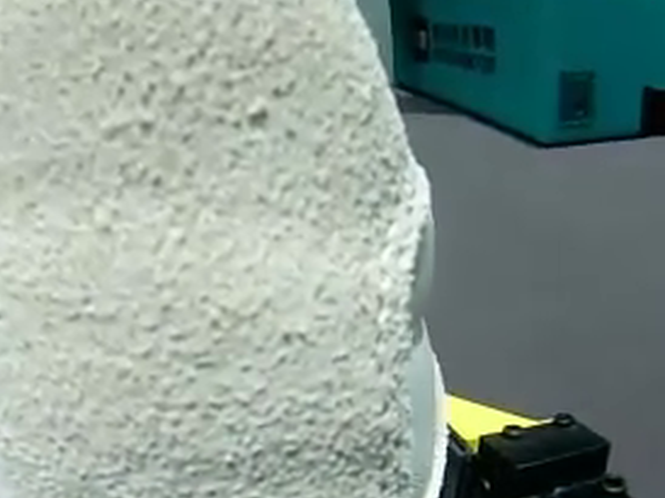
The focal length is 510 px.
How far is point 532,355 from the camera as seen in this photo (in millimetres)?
172

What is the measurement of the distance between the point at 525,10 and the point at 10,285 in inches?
16.95

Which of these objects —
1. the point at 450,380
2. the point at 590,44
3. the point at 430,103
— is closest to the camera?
the point at 450,380

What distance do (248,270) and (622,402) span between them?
15.0 centimetres

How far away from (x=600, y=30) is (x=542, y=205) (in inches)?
7.86

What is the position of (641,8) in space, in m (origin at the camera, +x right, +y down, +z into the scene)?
(0.292, -0.203, 0.367)

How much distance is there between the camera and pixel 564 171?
34.5 cm

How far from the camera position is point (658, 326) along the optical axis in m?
0.177

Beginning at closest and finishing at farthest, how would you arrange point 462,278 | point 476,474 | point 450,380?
point 476,474 → point 450,380 → point 462,278

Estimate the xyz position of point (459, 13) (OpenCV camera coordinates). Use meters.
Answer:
(0.140, -0.237, 0.483)

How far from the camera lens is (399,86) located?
0.688 m

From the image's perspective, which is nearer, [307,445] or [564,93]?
[307,445]

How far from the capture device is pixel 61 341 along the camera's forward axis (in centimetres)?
4.9

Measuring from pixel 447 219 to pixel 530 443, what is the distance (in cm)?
21.3

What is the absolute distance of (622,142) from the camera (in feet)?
1.341

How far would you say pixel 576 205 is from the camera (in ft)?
0.952

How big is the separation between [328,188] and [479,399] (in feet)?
0.407

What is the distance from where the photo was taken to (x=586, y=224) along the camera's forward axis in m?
0.267

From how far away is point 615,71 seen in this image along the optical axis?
38.6 cm

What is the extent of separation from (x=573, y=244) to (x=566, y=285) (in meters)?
0.043

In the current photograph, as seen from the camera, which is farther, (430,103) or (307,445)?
(430,103)

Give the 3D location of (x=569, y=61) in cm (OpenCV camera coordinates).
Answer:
(20.1, -14.6, 37.2)

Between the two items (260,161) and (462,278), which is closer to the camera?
(260,161)
